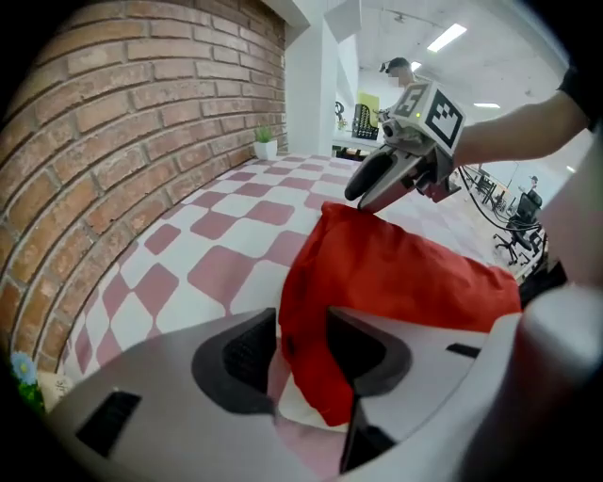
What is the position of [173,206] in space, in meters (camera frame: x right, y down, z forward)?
(-0.324, -0.086, 0.284)

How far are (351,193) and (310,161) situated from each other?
13.58 inches

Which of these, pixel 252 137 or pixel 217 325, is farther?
pixel 252 137

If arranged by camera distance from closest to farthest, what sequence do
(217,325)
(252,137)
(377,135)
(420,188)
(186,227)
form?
(217,325), (420,188), (186,227), (252,137), (377,135)

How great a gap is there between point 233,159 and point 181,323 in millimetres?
502

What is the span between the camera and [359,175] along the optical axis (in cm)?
21.4

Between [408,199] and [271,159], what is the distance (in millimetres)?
483

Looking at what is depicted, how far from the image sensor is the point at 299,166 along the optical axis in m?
0.45

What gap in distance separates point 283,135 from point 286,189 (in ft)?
1.93

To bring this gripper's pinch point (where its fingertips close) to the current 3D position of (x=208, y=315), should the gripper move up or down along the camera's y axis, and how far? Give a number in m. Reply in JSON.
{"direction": "down", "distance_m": 0.032}

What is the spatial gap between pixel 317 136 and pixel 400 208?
65.0 centimetres

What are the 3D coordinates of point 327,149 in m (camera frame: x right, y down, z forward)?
(0.177, -0.638, 0.887)

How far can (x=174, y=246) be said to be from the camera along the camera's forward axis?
200 mm

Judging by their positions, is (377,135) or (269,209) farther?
(377,135)

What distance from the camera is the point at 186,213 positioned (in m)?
0.26

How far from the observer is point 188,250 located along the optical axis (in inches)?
7.65

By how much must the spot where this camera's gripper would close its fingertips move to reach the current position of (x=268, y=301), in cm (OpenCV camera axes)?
(-4.5, 1.5, 4.0)

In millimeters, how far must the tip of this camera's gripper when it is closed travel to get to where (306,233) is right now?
131

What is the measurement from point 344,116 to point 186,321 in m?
2.50

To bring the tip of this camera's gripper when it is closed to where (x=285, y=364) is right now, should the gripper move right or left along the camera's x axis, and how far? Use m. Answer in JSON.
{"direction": "left", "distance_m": 0.023}

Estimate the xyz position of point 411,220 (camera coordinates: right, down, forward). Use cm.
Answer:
(23.3, -4.2, 25.9)

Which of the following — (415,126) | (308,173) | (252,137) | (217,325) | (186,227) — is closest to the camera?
(217,325)

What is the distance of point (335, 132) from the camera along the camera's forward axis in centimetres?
120.6

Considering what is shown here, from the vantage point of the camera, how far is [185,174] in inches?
11.38

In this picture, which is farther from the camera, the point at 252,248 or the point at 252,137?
the point at 252,137

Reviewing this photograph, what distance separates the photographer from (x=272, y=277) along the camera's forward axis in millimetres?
172

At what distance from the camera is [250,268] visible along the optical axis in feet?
0.59
